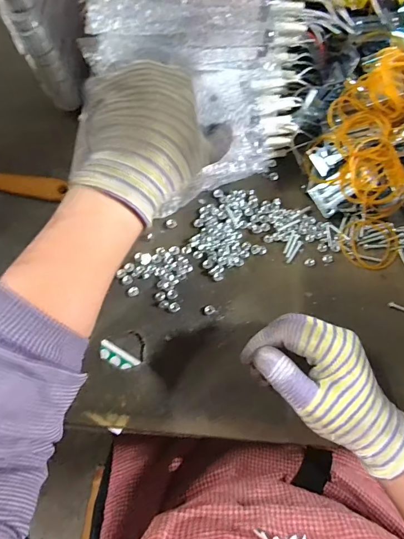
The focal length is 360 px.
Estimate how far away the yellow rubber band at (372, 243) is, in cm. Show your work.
Edges: (338, 243), (399, 243)
Actual size ≈ 6.5 cm
Size in the image = 399 - 338 = 61 px
Depth = focal length · actual size / size in the image = 360 · 6.5 / 61 = 38.4 cm
